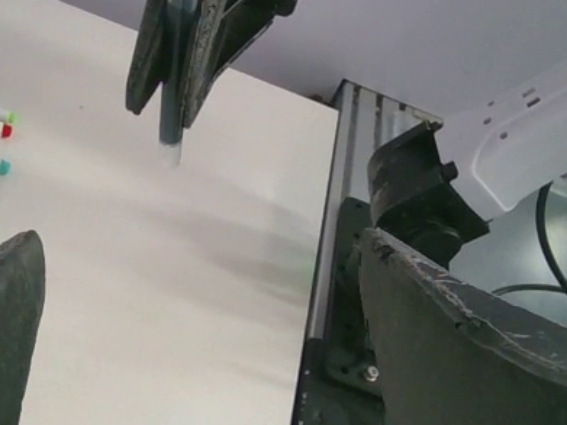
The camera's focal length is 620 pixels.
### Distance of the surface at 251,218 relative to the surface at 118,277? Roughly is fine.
6 inches.

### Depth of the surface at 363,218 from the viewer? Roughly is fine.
23 inches.

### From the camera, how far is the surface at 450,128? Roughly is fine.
17 inches.

